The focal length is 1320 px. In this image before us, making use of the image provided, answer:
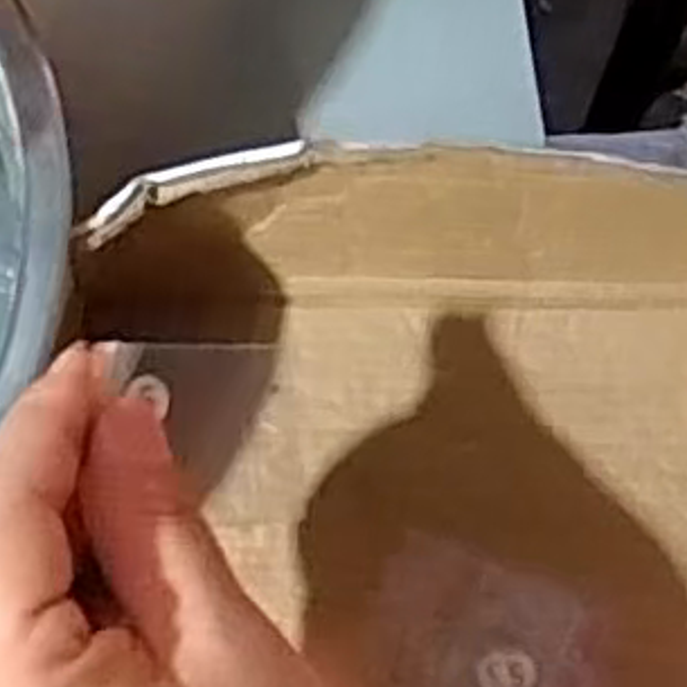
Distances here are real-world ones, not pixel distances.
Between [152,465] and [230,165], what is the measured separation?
0.095m

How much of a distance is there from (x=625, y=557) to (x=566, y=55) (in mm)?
829

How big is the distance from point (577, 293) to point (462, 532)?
0.244 ft

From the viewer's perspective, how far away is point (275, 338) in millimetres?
376

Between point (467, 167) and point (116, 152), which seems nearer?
point (467, 167)

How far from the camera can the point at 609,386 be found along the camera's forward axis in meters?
0.366

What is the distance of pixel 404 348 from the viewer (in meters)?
0.373

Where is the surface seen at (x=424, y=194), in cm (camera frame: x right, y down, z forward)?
(2.1, -3.9, 34.4)

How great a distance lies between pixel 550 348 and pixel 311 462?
74mm

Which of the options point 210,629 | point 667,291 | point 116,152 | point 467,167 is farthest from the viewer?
point 116,152

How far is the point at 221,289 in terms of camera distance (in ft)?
1.241

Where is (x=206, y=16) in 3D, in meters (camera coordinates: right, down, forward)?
(-0.043, -0.102, 0.419)

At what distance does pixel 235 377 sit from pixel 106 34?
122 mm

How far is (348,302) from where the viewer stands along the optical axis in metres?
0.375

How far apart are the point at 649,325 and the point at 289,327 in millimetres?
102

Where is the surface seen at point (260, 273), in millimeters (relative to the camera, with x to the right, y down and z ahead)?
(-23, -20, 374)

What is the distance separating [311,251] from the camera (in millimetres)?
367

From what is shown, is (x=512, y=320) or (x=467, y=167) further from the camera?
(x=512, y=320)

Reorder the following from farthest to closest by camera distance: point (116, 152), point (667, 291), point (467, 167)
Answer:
1. point (116, 152)
2. point (667, 291)
3. point (467, 167)

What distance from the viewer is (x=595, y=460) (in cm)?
36.3

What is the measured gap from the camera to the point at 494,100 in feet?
1.291

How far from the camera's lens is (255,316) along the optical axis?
0.377 meters

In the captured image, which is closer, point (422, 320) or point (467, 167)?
point (467, 167)
